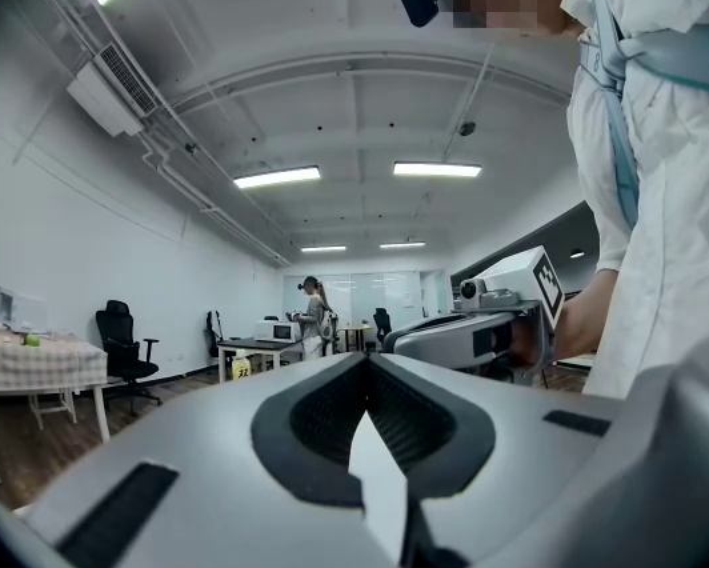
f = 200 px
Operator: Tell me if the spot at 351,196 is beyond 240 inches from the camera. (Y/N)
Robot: N.
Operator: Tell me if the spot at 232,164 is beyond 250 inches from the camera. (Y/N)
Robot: N.
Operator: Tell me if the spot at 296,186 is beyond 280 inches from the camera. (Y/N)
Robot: N.
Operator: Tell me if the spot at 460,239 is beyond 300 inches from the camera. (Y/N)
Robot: N.
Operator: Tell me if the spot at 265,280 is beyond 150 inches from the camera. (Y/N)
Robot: Y.
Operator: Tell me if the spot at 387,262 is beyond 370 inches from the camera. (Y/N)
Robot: N.
